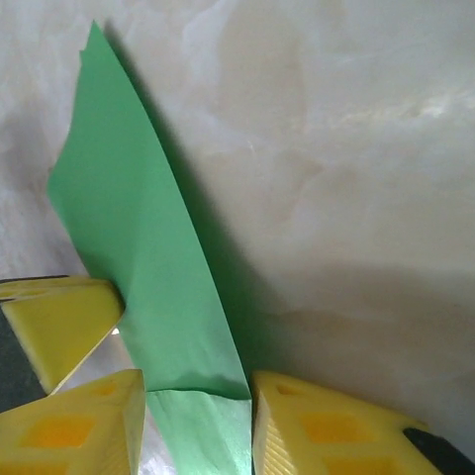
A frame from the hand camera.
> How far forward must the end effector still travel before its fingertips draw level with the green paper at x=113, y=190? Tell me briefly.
54 mm or so.
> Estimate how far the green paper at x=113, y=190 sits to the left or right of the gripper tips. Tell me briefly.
Something like 27 mm to the left.
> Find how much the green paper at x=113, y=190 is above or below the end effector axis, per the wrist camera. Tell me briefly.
Just 32 mm up.
